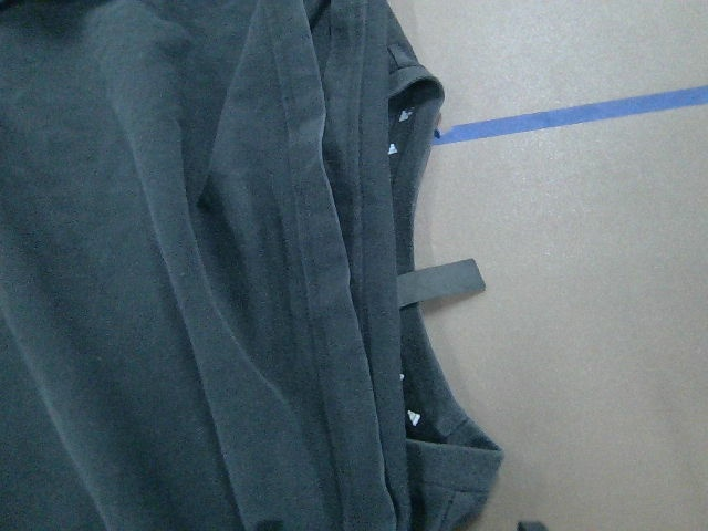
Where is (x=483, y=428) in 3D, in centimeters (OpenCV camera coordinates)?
(5.4, 6.9, 21.5)

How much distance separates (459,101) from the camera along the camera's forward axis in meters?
0.274

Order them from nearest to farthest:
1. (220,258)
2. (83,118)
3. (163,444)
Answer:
(163,444) < (220,258) < (83,118)

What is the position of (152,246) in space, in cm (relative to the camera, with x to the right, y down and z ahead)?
(-10.6, -0.9, 26.7)

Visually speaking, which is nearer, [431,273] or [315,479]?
[315,479]

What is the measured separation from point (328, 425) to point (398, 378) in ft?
0.120

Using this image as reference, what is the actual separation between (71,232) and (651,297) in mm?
291

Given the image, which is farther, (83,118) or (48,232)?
(83,118)

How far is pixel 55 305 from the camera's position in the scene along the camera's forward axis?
25.5 centimetres

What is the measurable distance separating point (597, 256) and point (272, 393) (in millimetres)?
158

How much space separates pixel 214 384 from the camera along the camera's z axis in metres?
0.218

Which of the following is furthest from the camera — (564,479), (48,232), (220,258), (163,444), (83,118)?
(83,118)

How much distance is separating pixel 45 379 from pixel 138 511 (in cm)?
7.4

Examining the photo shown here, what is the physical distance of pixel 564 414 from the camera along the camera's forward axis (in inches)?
8.30

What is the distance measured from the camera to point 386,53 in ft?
0.923

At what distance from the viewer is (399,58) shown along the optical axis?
28.1 centimetres

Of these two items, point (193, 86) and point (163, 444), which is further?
point (193, 86)

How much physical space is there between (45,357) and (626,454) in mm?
257

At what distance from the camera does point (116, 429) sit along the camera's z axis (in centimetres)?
22.9

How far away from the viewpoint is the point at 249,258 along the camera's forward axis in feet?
0.829

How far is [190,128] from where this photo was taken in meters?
0.286

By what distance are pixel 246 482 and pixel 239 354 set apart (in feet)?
0.173

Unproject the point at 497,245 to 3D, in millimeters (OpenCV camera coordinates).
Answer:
(67, -9, 241)
